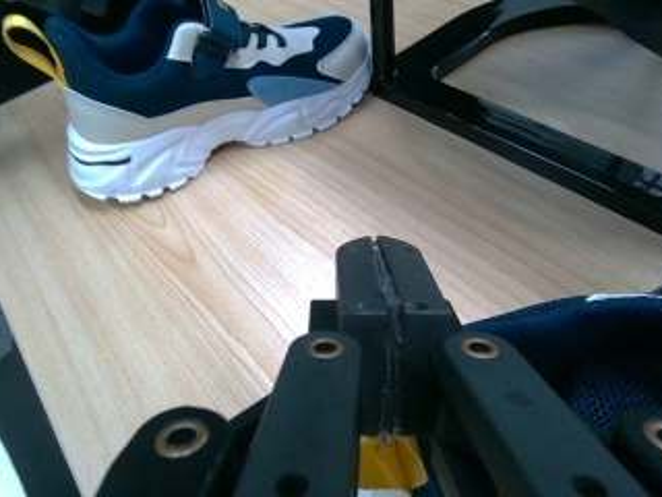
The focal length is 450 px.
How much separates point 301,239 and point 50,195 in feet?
0.635

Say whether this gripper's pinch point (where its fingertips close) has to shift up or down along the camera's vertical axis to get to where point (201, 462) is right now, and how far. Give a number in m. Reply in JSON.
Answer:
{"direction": "down", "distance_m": 0.018}

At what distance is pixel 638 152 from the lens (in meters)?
0.267

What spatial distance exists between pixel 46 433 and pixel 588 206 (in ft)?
1.157

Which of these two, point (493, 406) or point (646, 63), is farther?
point (646, 63)

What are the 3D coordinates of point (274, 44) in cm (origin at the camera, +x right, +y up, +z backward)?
(-3.6, 13.1, -28.8)

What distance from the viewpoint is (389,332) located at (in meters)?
0.078

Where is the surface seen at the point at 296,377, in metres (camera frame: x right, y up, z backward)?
(-0.005, -0.018, -0.064)

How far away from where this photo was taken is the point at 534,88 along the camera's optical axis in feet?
1.044

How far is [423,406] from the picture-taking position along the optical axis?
0.079 metres

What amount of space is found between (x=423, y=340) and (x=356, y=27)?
293mm

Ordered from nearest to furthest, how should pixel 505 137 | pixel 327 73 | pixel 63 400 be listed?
pixel 63 400 → pixel 505 137 → pixel 327 73

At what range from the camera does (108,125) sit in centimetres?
26.6

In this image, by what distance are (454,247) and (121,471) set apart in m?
0.214

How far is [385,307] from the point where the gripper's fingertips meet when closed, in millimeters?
33

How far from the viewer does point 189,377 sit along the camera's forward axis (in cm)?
21.7

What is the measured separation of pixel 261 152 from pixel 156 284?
118mm

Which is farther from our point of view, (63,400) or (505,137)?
(505,137)

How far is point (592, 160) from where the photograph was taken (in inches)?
10.00

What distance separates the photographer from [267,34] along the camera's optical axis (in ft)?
0.950

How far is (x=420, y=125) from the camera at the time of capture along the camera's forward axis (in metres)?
0.310

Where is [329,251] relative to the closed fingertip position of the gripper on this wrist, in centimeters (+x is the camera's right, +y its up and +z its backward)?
(-1.1, 0.5, -14.1)

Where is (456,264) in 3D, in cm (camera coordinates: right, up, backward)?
(6.6, -0.8, -23.7)

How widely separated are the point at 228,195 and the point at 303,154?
0.192 ft

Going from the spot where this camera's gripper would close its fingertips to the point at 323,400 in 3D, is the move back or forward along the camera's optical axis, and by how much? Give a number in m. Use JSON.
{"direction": "back", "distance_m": 0.053}

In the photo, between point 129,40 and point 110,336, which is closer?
point 110,336

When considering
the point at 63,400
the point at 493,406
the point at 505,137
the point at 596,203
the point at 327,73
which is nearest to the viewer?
the point at 493,406
